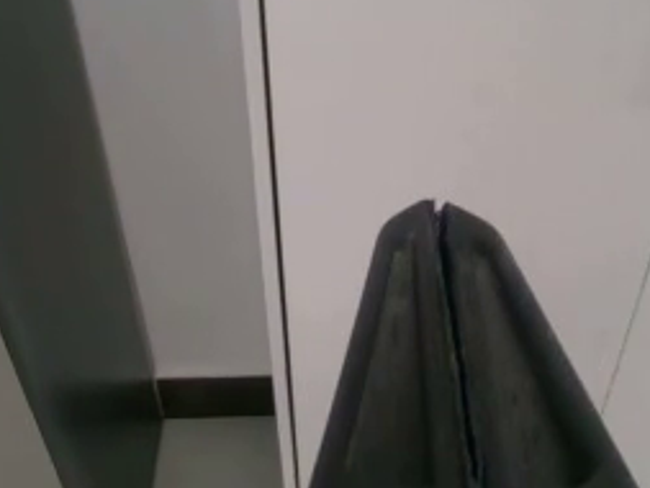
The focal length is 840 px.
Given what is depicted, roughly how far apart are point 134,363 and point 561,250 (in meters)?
0.524

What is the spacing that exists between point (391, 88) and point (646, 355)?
29.7cm

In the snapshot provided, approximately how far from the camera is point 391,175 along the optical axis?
1.601 feet

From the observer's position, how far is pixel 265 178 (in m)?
0.487

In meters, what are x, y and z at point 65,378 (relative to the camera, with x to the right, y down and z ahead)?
(-0.206, 0.108, 0.675)

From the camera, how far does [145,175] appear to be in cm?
80.9

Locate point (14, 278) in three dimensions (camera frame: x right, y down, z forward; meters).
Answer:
(-0.209, 0.024, 0.576)

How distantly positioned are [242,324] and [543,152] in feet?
1.733

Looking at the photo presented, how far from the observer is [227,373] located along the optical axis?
3.241 ft

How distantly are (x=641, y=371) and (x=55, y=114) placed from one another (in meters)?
0.489

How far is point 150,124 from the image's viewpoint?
77.4 centimetres

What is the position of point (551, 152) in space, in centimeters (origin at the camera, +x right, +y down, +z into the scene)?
(13.2, -5.3, 48.1)

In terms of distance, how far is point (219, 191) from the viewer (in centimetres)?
82.3

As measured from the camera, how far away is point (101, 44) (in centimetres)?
72.4

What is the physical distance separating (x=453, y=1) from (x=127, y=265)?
0.540 metres

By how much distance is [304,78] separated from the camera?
446 mm

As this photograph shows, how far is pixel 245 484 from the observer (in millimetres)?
955

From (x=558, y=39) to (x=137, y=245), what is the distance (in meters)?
0.544
